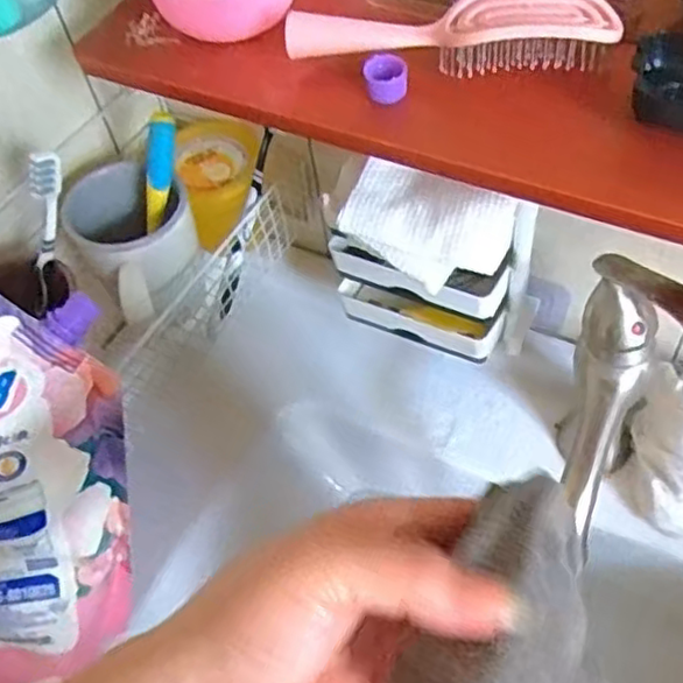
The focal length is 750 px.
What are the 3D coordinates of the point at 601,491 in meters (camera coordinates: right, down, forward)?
(0.190, 0.109, 0.540)

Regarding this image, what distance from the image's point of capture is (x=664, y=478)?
0.500 metres

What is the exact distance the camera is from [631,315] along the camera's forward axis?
432 mm

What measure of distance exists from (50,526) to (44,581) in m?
0.051

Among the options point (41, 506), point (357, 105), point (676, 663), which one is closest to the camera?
point (357, 105)

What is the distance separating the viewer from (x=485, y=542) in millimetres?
247

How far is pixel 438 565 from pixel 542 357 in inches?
16.14

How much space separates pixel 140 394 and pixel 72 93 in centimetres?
22.3

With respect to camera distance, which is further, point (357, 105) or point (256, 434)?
point (256, 434)

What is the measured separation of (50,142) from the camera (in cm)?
52.9

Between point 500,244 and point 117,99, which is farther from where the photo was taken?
point 117,99

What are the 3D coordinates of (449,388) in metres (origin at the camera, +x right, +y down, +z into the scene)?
(0.087, 0.038, 0.599)

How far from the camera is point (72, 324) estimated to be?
0.383m

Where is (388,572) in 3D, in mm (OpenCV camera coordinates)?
(14, 66, 218)

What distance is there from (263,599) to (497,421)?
0.400 m

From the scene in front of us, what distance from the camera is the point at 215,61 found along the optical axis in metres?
0.398

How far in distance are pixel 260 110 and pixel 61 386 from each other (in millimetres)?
177

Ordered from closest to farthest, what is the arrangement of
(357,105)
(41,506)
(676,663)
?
(357,105), (41,506), (676,663)

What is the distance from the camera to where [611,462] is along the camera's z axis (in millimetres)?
548

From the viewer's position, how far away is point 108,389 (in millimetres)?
415

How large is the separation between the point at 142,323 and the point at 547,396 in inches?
12.53

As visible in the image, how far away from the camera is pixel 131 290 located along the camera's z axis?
50.1cm
